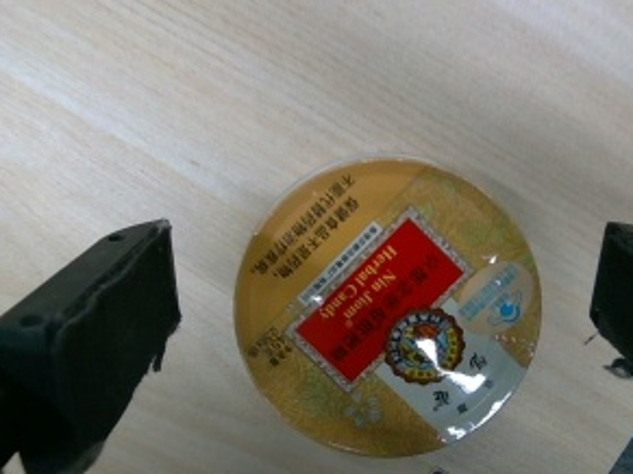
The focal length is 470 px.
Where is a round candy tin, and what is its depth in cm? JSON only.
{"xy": [390, 305], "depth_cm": 10.7}
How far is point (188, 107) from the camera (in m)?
0.126
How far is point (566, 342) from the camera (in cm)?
13.1
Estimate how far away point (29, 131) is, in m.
0.127
